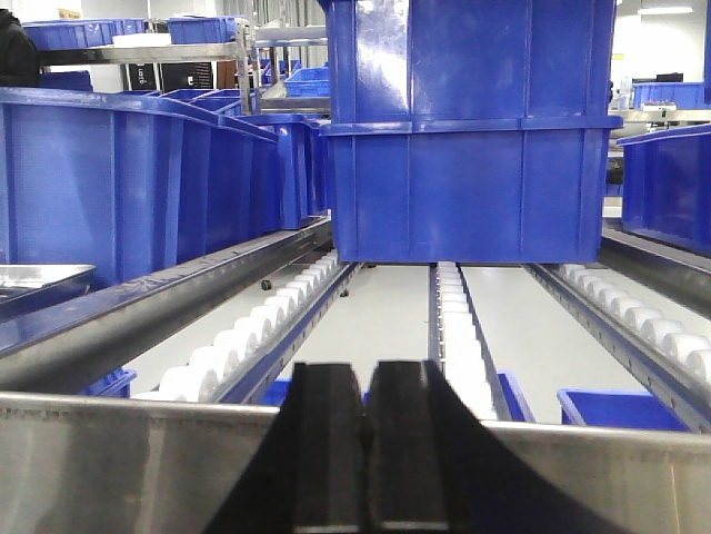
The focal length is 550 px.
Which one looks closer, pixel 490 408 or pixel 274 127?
pixel 490 408

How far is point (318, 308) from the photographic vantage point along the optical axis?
66.3 cm

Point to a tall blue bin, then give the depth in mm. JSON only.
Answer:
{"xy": [467, 145], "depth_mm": 621}

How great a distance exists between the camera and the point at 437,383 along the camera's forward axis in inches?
4.12

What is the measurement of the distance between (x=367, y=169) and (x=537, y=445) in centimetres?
48.4

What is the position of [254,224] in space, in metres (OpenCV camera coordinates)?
(-0.136, -0.033, 0.755)

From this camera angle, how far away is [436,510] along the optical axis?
0.073 m

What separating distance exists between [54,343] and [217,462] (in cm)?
16.8

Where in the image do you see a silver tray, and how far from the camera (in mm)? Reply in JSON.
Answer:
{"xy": [33, 278], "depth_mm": 457}

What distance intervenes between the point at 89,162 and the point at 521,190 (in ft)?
1.427

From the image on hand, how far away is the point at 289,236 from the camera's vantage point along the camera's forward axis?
873 millimetres

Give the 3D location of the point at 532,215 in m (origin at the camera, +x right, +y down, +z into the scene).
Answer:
(0.204, -0.038, 0.634)

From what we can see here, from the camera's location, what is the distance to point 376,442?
0.088m

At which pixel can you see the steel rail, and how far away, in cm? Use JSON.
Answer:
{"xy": [134, 466], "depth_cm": 18.1}

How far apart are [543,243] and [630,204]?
49.7 centimetres

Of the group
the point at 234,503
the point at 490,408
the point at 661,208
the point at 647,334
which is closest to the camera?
the point at 234,503

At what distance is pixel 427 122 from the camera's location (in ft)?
2.092

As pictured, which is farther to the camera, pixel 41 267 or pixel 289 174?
pixel 289 174

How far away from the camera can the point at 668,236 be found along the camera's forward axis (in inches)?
34.61

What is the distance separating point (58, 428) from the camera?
0.617 ft
